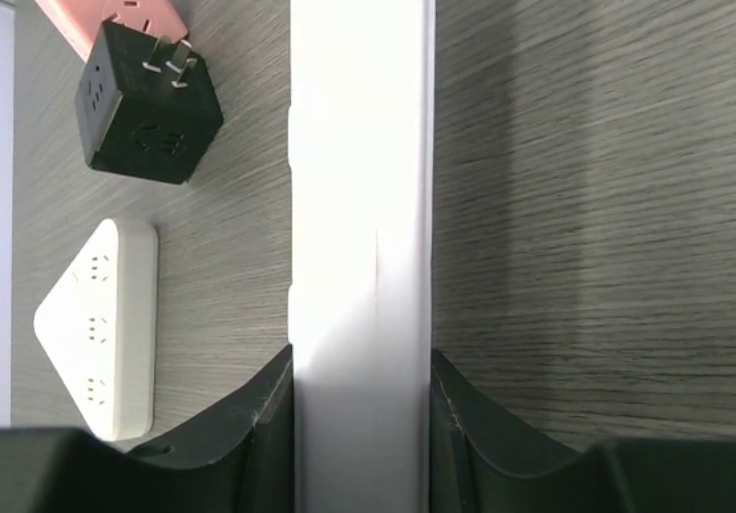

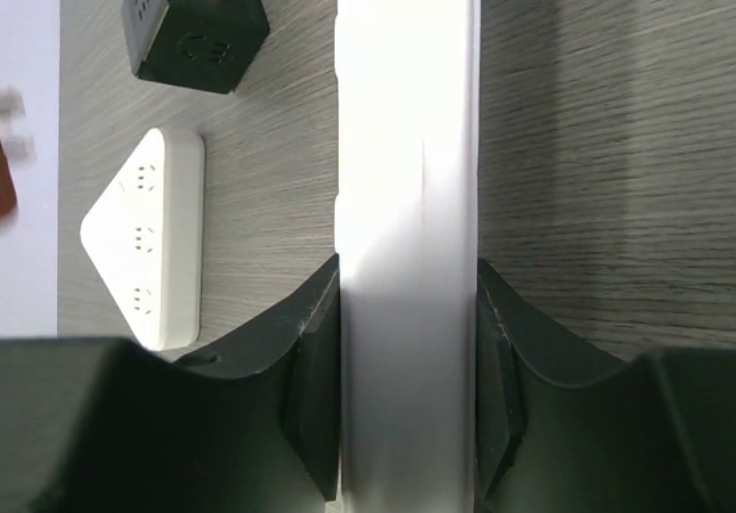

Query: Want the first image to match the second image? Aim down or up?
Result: down
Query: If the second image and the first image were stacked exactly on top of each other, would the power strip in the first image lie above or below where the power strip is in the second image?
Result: below
